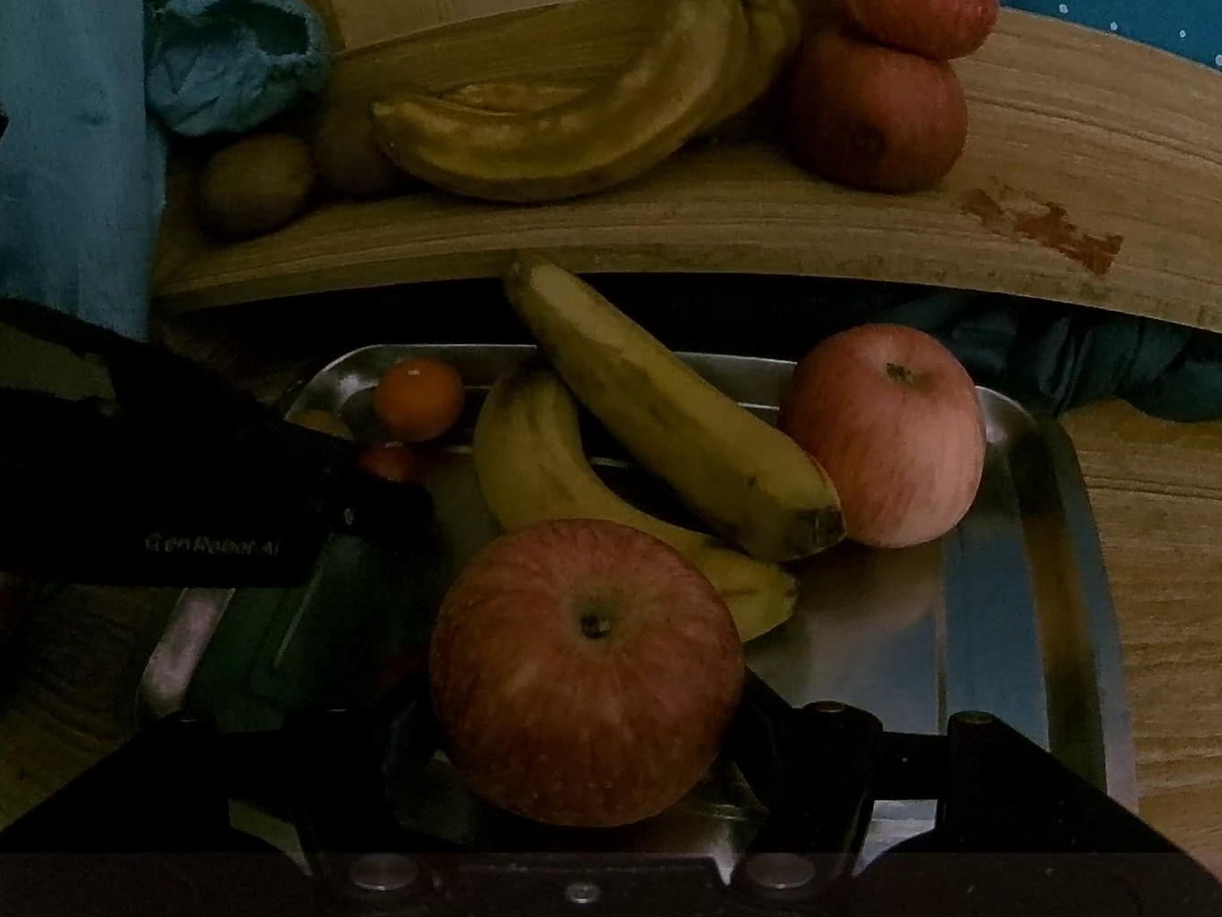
Operator: Does the apple have a width larger than 8 centimetres? Return JSON.
Robot: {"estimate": false}
